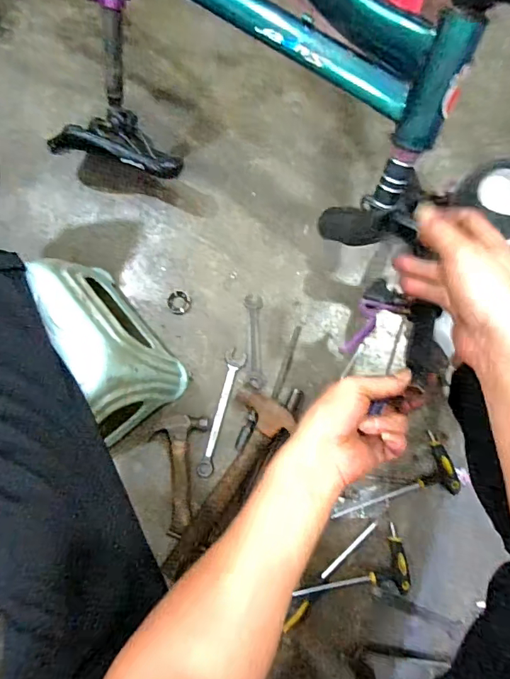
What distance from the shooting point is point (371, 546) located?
28.30 inches

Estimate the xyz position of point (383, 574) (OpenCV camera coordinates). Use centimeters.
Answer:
(19.8, 36.3, 70.6)

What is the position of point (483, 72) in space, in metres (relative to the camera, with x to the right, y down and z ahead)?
(0.425, -0.497, 0.849)

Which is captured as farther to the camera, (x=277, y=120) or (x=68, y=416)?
(x=277, y=120)

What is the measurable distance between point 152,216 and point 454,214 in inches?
22.54

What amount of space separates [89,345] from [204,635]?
1.238 feet

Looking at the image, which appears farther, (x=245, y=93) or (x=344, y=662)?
(x=245, y=93)

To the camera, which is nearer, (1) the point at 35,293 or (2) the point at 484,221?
(2) the point at 484,221

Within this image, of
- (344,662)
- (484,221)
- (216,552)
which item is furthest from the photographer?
(344,662)

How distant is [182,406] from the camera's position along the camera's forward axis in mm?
767

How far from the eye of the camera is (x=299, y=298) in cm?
78.8

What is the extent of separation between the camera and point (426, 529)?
0.724m

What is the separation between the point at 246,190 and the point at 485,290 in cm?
57.7

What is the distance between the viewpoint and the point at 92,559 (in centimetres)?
48.7

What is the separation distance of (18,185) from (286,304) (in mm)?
547

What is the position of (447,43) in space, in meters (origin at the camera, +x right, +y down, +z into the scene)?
(0.186, -0.287, 0.442)

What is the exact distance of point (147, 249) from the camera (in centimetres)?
82.7

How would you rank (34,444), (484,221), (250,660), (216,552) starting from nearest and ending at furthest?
(250,660) < (216,552) < (484,221) < (34,444)

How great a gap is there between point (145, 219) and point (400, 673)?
0.838 metres

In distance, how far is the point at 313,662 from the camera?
70.6 cm

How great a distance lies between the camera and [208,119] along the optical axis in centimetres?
85.9

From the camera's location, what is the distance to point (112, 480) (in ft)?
1.727

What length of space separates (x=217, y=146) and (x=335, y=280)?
1.107 feet
